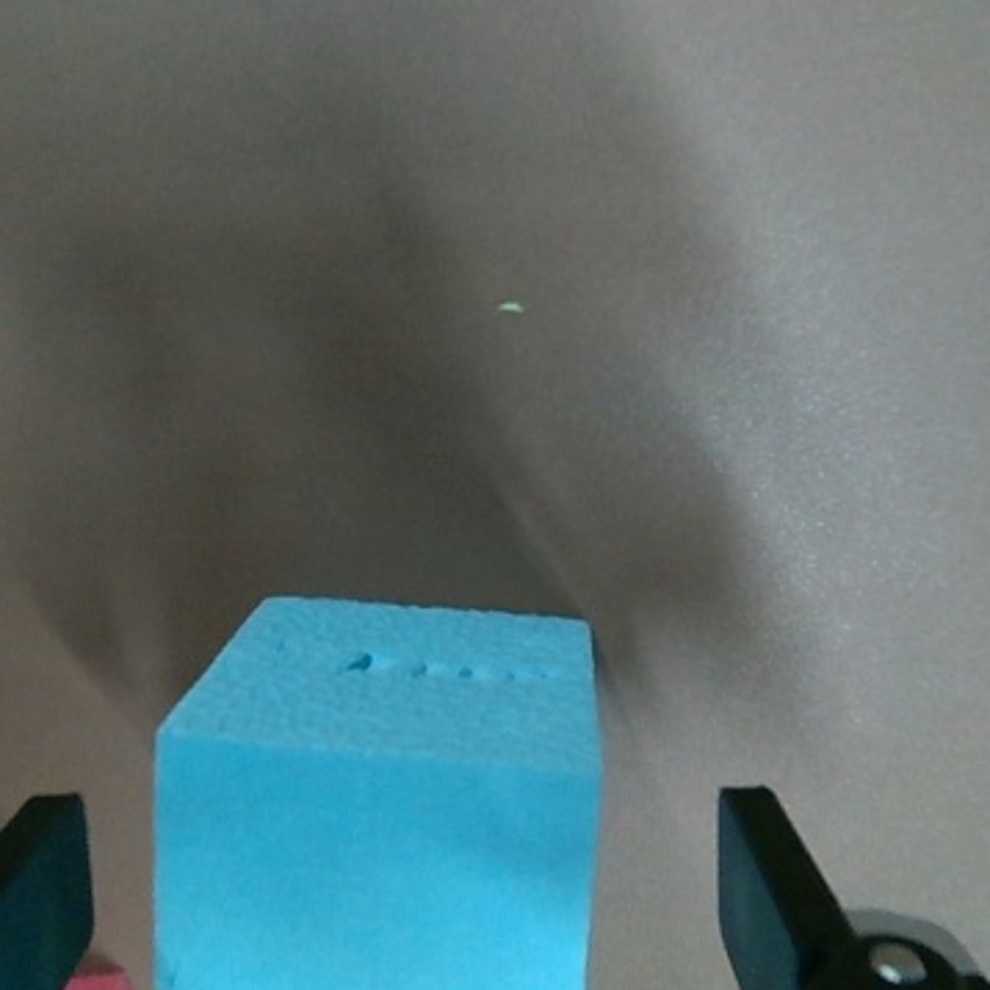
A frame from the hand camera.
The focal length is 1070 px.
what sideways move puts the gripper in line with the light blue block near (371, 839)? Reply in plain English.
The left/right gap between the gripper fingers and the light blue block near (371, 839) measures 0.2 centimetres to the left.
